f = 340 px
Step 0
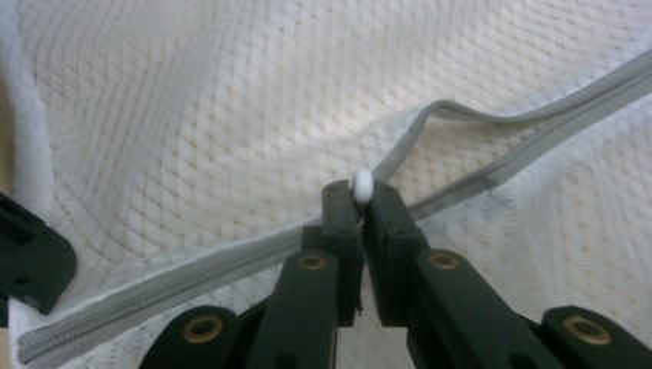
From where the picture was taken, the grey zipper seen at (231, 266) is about 0.11 m away.
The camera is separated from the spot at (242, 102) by 0.14 m.
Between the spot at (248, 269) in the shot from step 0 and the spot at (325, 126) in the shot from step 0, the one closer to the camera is the spot at (248, 269) in the shot from step 0.
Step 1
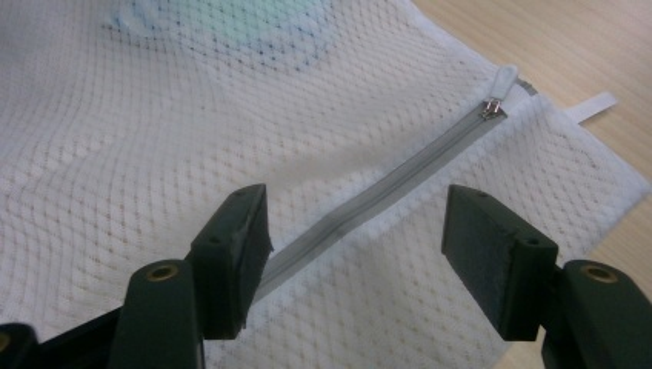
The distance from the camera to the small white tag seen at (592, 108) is 0.20 m.
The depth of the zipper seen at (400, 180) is 0.17 m.
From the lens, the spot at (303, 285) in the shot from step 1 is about 0.15 m away.
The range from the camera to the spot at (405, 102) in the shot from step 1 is 0.20 m.
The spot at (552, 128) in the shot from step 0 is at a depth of 0.13 m.
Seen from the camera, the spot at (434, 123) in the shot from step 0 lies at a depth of 0.14 m.
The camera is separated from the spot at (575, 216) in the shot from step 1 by 0.17 m.
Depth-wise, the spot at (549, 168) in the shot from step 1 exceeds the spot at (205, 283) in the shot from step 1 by 0.11 m.
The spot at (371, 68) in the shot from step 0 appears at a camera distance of 0.15 m.
